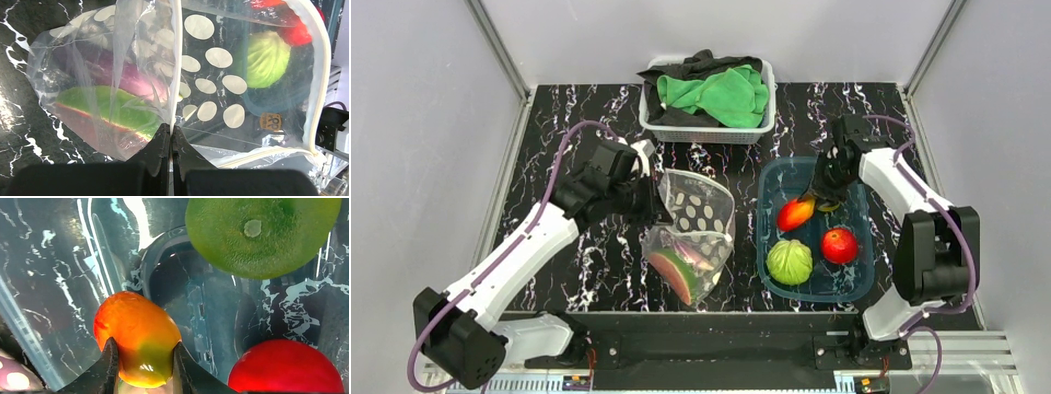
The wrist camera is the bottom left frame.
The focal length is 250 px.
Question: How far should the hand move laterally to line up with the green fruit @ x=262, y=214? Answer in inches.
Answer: Probably 2.0 in to the right.

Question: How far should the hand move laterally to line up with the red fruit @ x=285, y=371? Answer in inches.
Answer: Probably 3.5 in to the right.

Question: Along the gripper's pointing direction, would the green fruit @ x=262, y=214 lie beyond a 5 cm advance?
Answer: Nope.

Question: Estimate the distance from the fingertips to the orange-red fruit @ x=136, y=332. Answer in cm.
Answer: 1.8 cm in a straight line.

